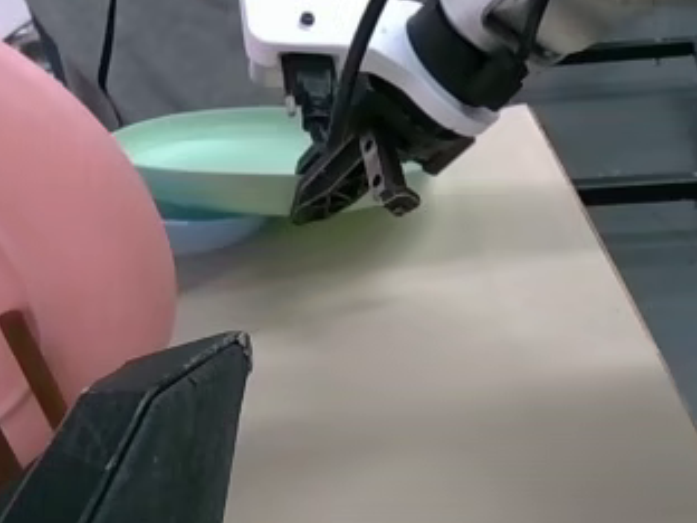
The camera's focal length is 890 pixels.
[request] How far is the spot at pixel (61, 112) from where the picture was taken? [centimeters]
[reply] Approx. 28.7 centimeters.
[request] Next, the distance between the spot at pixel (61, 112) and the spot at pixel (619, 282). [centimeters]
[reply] Approx. 24.9 centimeters.
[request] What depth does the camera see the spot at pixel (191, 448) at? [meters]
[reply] Approx. 0.084 meters.
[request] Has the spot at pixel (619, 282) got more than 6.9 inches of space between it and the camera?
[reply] Yes.
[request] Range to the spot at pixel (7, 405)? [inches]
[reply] Approx. 12.5 inches.
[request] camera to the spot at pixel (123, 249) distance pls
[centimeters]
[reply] Approx. 30.0 centimeters.
